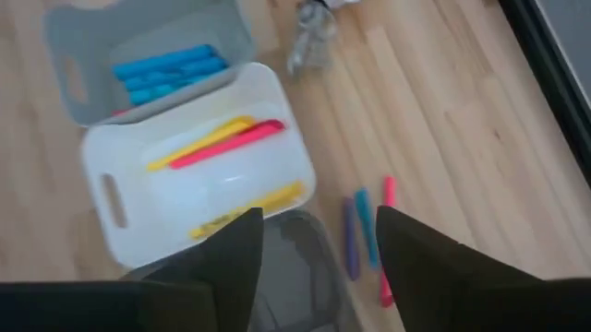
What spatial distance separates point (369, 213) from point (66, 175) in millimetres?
369

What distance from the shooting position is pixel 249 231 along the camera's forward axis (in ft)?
0.27

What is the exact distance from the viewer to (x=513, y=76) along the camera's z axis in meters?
0.34

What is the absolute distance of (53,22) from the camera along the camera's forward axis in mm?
303

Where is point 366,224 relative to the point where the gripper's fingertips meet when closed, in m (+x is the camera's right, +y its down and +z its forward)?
(0.071, 0.044, 0.222)

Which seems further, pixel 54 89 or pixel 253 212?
pixel 54 89

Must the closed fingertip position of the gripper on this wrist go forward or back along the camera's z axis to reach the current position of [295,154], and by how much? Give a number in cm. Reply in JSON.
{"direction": "forward", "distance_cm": 23.2}

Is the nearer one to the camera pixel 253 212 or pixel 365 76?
pixel 253 212

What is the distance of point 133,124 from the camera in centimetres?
30.4

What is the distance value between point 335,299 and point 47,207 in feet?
1.19

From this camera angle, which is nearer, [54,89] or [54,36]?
[54,36]

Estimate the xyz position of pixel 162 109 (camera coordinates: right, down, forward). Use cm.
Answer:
(-13.0, -5.9, 29.6)

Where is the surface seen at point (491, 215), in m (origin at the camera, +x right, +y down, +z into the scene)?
(0.217, 0.052, 0.324)

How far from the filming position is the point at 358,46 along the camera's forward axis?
1.157 feet

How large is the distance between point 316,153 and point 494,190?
20.0 cm

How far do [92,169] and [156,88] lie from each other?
0.383 feet

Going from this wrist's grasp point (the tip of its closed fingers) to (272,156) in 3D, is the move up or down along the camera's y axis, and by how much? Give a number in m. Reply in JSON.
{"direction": "up", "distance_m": 0.032}

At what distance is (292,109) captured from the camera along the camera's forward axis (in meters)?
0.35

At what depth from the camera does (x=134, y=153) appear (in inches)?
13.41

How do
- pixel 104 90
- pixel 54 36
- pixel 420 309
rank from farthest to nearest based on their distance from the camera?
pixel 104 90 > pixel 54 36 > pixel 420 309

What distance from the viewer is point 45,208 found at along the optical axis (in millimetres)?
362

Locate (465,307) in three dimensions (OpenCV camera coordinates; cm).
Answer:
(3.5, 2.9, 6.0)

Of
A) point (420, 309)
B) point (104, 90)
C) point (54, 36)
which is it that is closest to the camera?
point (420, 309)

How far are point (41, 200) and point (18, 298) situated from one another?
43.2 centimetres

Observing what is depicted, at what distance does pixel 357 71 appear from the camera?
350 millimetres

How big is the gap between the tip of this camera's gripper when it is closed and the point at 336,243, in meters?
0.23

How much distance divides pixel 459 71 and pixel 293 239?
10.65 inches
